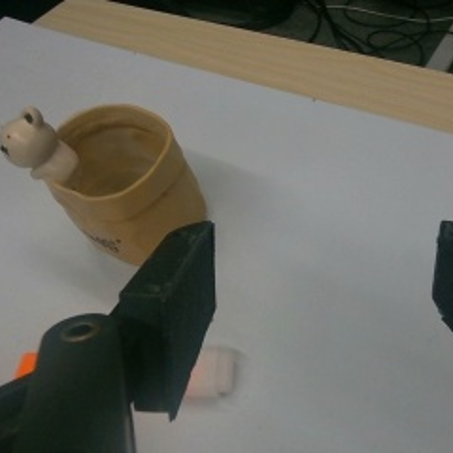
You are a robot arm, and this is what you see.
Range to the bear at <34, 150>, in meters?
0.199 meters
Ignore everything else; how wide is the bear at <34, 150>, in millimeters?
22 millimeters
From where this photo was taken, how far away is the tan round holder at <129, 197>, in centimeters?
20.3 centimeters
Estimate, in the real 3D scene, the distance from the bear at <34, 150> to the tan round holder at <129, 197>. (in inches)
2.0 inches
